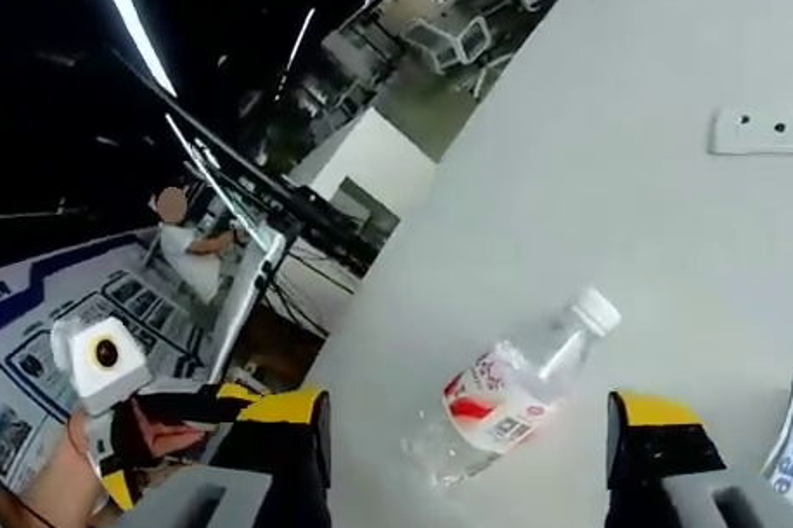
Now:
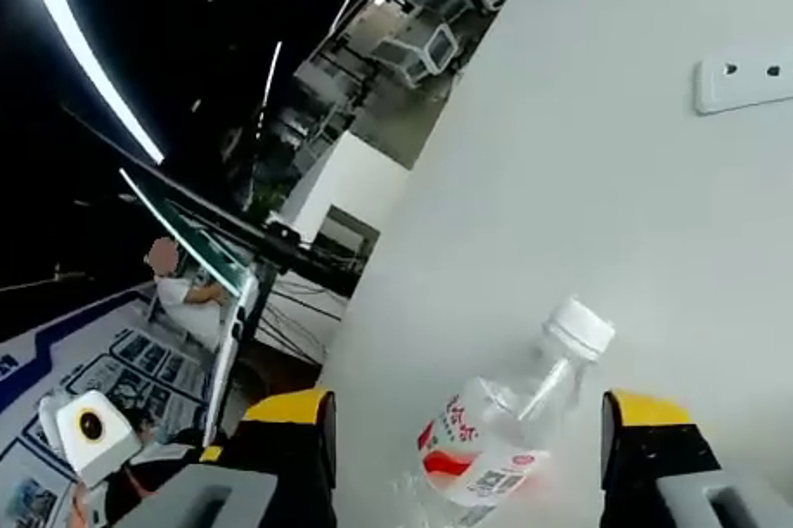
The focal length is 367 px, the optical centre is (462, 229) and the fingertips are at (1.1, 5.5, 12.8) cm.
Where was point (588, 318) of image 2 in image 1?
[602, 304]
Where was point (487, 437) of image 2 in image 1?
[511, 387]
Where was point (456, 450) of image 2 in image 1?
[482, 397]
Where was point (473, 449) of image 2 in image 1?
[498, 396]
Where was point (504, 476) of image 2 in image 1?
[517, 424]
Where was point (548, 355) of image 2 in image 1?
[566, 328]
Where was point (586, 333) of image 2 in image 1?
[599, 314]
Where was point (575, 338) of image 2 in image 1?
[591, 317]
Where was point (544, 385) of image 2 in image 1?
[560, 351]
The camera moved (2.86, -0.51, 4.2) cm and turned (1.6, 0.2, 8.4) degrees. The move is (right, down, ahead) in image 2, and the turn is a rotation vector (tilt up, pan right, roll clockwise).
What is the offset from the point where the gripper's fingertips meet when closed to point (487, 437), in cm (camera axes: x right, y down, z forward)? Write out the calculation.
Match in image 1: (511, 387)
Lens distortion: too large to triangulate
Depth ≈ 14.5 cm
Right of the camera ≈ 1.1 cm
Down from the camera ≈ 9.3 cm
Offset = (right, down, depth) - fingertips = (1.1, 9.3, 14.5) - (1.1, 5.5, 12.8) = (0.0, 3.8, 1.7) cm
Would closing now pinch that exact spot? no
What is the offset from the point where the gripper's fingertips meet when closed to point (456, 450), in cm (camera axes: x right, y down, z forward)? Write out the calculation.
Match in image 1: (482, 397)
Lens distortion: too large to triangulate
Depth ≈ 14.9 cm
Right of the camera ≈ -0.3 cm
Down from the camera ≈ 10.4 cm
Offset = (right, down, depth) - fingertips = (-0.3, 10.4, 14.9) - (1.1, 5.5, 12.8) = (-1.4, 4.9, 2.1) cm
Would closing now pinch that exact spot? no
